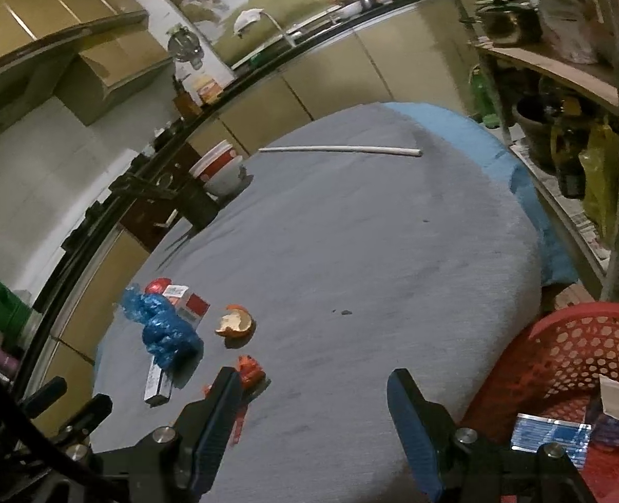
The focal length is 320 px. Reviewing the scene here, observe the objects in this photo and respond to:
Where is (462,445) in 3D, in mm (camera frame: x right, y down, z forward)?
(42, 51, 65)

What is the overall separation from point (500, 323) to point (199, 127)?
1599mm

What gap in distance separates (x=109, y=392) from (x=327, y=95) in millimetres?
1522

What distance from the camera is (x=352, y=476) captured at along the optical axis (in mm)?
174

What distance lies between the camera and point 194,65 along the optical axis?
185.0cm

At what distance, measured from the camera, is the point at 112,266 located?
0.821 meters

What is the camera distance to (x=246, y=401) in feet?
0.901

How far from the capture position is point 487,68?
0.752 m

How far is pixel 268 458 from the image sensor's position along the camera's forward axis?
21.8 cm

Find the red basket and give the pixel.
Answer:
(614, 339)

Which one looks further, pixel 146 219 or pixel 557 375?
pixel 146 219

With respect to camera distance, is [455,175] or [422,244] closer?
[422,244]

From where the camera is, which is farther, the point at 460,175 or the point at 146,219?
the point at 146,219

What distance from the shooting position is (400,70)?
131.6 centimetres

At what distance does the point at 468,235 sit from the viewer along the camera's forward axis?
257mm

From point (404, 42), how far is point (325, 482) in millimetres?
1623

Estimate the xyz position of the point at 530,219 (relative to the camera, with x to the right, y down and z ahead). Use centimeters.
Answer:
(21.4, -3.8, 25.0)

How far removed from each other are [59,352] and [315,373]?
741mm
